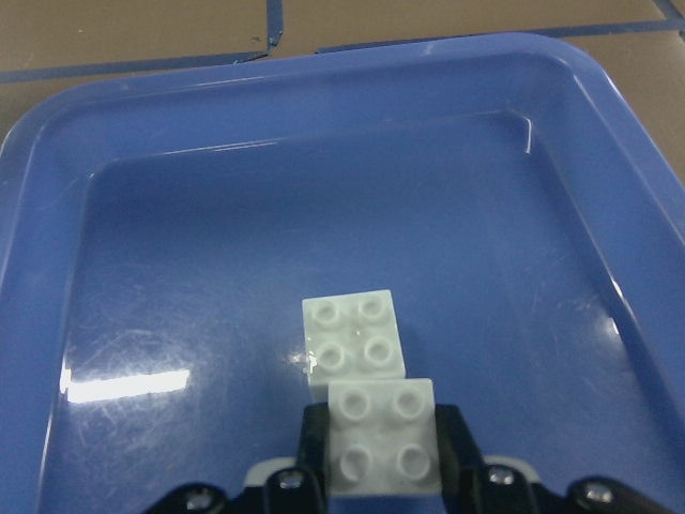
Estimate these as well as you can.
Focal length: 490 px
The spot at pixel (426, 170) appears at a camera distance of 23 centimeters.
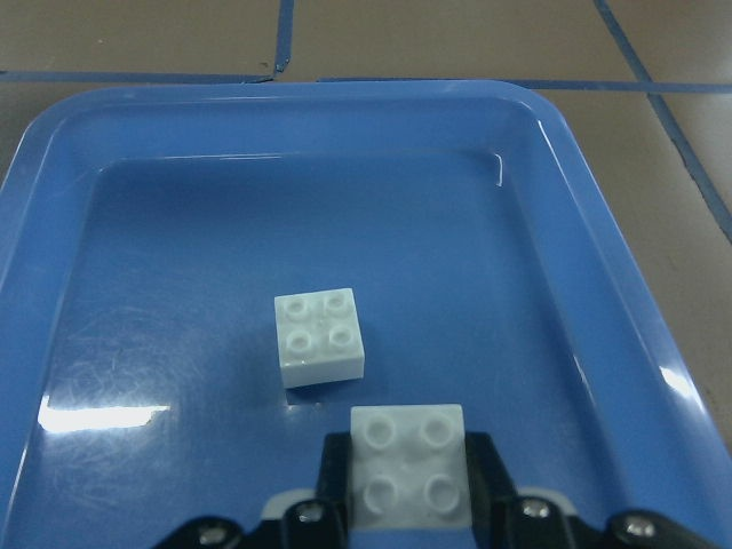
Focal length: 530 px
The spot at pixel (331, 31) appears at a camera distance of 37 centimeters.
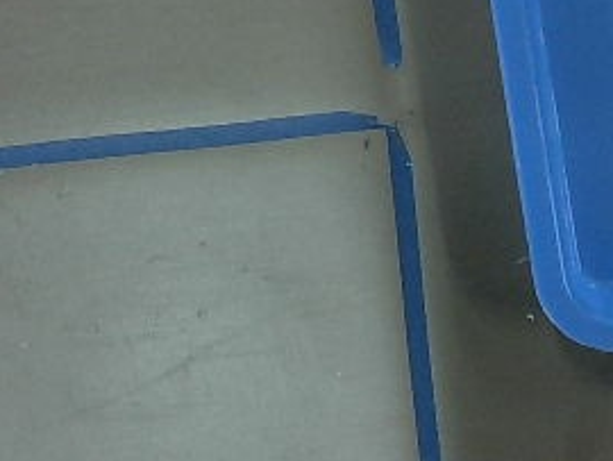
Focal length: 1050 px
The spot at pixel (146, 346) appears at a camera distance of 52 centimeters.
